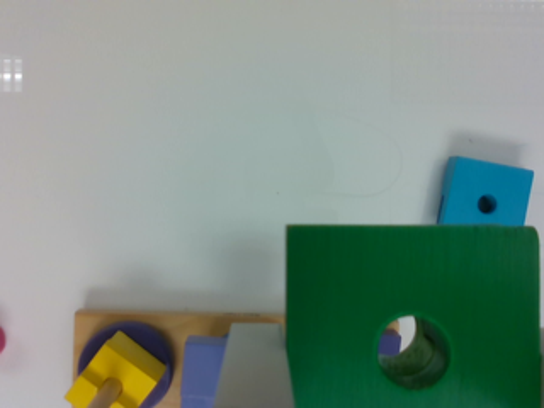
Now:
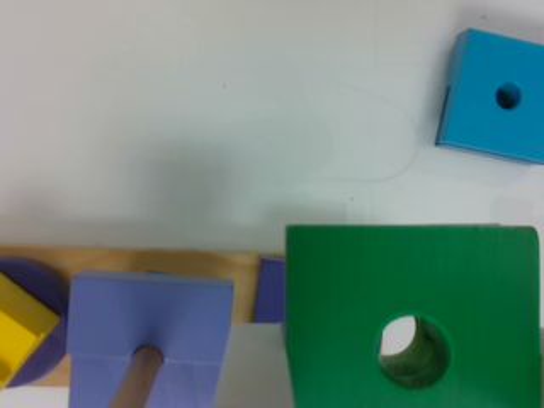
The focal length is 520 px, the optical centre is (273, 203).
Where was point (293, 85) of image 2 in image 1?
[328, 192]
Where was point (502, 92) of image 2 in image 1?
[482, 201]
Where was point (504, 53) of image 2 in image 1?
[483, 173]
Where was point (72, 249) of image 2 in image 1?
[170, 314]
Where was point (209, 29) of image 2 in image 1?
[267, 153]
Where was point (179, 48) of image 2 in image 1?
[245, 167]
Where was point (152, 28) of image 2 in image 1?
[226, 153]
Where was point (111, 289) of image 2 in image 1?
[210, 351]
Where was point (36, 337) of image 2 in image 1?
[155, 381]
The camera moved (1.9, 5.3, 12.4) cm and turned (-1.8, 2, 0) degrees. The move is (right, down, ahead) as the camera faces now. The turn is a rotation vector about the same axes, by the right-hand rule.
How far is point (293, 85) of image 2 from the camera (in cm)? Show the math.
Match in image 1: (328, 192)
Lens distortion: small
Corrected for the turn = (328, 192) rotated by (1.8, -2, 0) degrees = (310, 176)
Parallax in y = 176 - 85 = 91 px
Pixels from centre = 176 - 203 = -27 px
Depth = (focal length * move down - pixels from centre * move ahead) / parallax = (520 * 5.3 - (-27) * 12.4) / 91 = (2756 - (-334.8)) / 91 = 3090.8 / 91 = 34.0 cm
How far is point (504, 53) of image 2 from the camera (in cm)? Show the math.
Match in image 1: (483, 173)
Lens distortion: small
Corrected for the turn = (483, 173) rotated by (1.8, -2, 0) degrees = (463, 157)
Parallax in y = 157 - 53 = 104 px
Pixels from centre = 157 - 203 = -46 px
Depth = (focal length * move down - pixels from centre * move ahead) / parallax = (520 * 5.3 - (-46) * 12.4) / 104 = (2756 - (-570.4)) / 104 = 3326.4 / 104 = 32.0 cm
